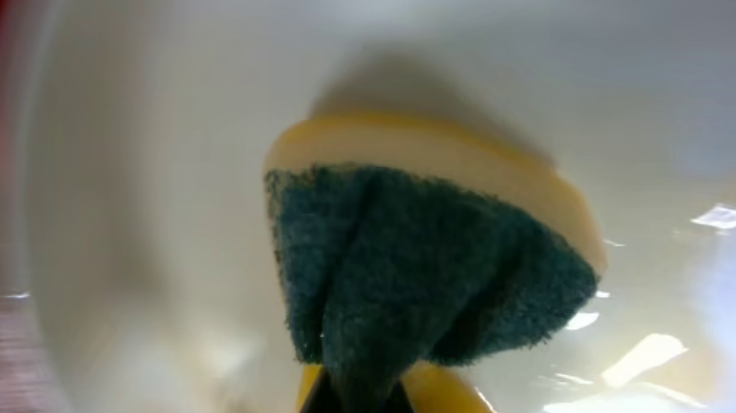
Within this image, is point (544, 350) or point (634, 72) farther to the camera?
point (544, 350)

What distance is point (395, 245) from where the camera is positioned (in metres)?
0.083

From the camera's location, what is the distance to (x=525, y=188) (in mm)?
93

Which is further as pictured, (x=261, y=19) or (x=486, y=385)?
(x=486, y=385)

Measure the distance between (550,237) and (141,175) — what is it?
3.27 inches

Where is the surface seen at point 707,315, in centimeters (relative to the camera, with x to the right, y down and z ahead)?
(7.4, 2.4, 10.3)

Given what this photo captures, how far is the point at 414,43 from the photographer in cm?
8.6

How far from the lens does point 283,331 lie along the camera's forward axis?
10.8cm

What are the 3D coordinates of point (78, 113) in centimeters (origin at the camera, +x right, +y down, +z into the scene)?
(-5.7, -1.8, 9.3)

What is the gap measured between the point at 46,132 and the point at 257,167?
0.143 feet

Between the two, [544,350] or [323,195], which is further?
[544,350]

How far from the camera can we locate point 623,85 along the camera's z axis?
0.289 ft

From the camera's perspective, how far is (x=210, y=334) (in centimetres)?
10.8

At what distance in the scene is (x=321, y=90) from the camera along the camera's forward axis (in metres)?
0.089

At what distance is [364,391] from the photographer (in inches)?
3.10

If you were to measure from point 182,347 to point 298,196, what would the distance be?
0.164ft

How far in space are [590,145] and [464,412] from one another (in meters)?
0.063

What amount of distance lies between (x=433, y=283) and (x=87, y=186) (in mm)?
73

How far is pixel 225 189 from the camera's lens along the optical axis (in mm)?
97

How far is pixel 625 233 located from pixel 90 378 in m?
0.128

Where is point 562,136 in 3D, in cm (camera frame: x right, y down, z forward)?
(3.7, -1.3, 9.1)
